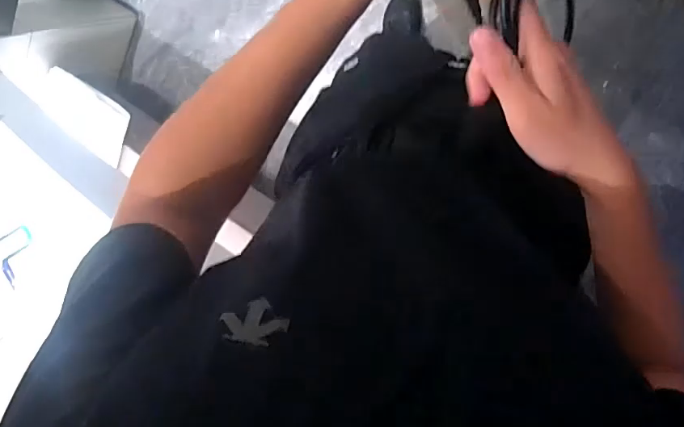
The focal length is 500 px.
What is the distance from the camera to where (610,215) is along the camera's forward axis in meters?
0.294

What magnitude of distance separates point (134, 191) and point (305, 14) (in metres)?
0.176

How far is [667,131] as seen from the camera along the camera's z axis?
3.936 ft

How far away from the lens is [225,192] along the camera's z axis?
367 mm

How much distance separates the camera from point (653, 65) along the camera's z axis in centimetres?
114.0

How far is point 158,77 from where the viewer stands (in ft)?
5.579

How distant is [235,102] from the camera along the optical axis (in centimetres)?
33.4

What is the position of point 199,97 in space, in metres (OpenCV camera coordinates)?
(-0.103, -0.081, 0.337)

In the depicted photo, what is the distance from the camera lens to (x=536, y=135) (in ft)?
0.903

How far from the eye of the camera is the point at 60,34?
1.630 metres

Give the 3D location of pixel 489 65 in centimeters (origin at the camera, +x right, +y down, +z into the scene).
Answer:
(8.3, -8.6, 26.7)

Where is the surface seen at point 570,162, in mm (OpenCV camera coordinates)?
(137, -31, 276)

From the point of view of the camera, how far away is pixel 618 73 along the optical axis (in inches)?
46.26
